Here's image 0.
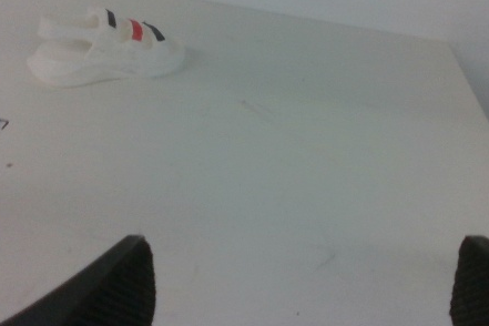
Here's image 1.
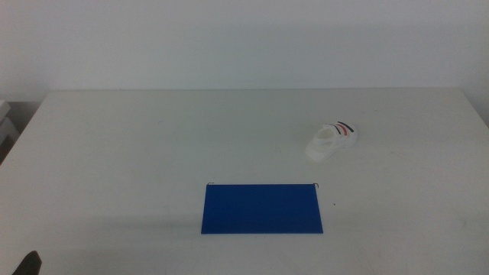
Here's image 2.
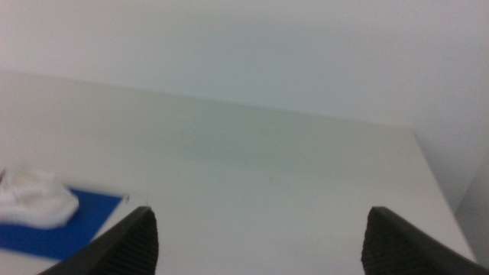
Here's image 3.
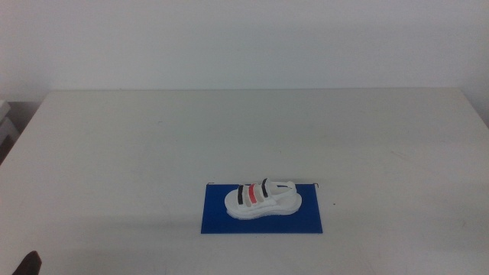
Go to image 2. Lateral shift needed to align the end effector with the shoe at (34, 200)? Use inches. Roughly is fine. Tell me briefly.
Taken left-right from the claw, the shoe at (34, 200) is located 9in left.

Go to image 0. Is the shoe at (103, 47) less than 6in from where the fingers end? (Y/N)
N.

